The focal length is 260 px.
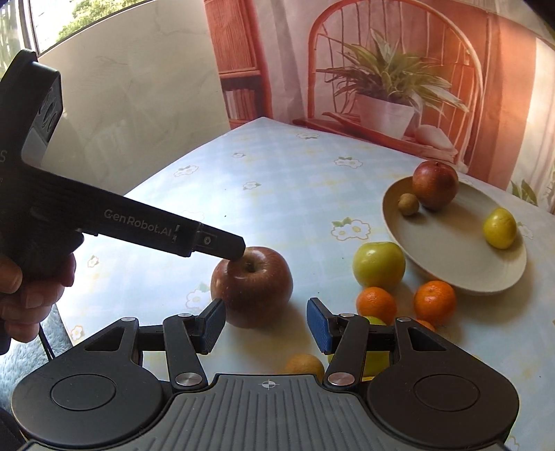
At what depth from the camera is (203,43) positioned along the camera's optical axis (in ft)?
2.490

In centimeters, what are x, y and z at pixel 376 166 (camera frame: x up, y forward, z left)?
(12.4, 38.5, -18.3)

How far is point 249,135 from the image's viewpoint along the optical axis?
53.7 centimetres

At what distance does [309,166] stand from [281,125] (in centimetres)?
21.5

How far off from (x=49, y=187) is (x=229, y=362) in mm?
182

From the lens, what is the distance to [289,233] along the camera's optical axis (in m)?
0.299

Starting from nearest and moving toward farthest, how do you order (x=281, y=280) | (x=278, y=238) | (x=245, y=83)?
(x=281, y=280), (x=278, y=238), (x=245, y=83)

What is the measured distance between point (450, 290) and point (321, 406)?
0.191 m

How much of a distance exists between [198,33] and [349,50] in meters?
0.635

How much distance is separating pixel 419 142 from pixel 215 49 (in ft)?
2.122

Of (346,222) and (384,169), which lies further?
(384,169)

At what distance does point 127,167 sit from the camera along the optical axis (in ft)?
3.325

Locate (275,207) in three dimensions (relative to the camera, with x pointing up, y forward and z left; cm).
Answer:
(4.4, 33.6, -1.4)

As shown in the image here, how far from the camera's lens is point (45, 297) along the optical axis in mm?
119

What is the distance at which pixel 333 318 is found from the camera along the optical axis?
0.102m

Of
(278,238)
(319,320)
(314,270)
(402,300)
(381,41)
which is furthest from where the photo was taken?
(381,41)

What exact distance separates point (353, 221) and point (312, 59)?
18.37 inches

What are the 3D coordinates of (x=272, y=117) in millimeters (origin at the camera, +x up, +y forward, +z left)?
(367, 708, -24)

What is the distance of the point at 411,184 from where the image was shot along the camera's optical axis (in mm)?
301

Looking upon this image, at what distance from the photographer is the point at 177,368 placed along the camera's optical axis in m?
0.062

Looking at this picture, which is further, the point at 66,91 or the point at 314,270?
the point at 66,91

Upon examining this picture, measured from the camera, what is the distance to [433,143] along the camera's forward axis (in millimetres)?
453

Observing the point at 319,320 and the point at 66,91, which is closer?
the point at 319,320
